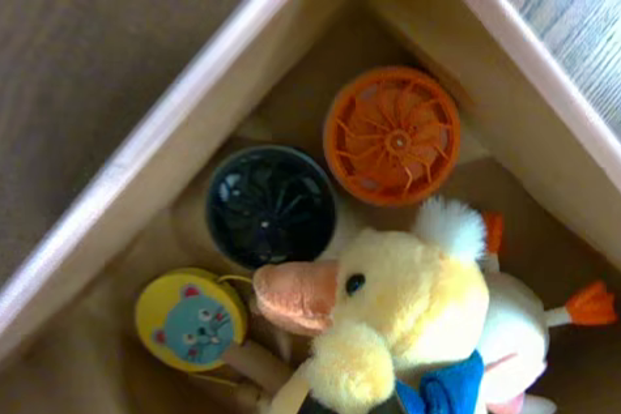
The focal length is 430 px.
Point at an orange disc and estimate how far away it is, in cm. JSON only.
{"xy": [394, 136], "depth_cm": 15.9}
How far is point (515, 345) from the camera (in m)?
0.159
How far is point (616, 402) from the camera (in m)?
0.168
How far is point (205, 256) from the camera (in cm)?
19.2
